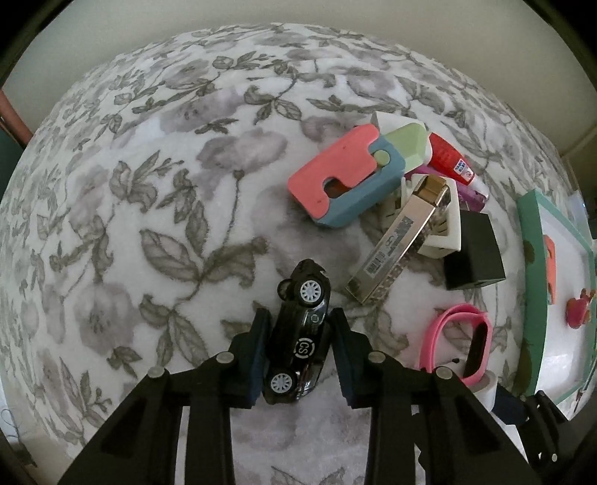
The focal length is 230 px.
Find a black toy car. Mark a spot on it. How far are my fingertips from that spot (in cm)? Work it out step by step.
Where the fingertips would meet: pixel (297, 316), depth ≈ 13.1 cm
Black toy car: pixel (297, 347), depth ≈ 9.8 cm
Ahead = object depth - fingertip depth = 9.8 - 13.1 = -3.3 cm
Right of the fingertips ≈ 0.0 cm
Down from the fingertips ≈ 0.6 cm
Total distance = √(ahead² + right² + down²) = √((-3.3)² + 0.0² + 0.6²) = 3.4 cm
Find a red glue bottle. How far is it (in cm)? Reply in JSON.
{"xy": [446, 160], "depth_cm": 14.6}
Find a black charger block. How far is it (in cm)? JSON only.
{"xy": [475, 266], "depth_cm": 11.1}
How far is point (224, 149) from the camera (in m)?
0.156
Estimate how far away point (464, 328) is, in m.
0.129
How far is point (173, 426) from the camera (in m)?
0.053
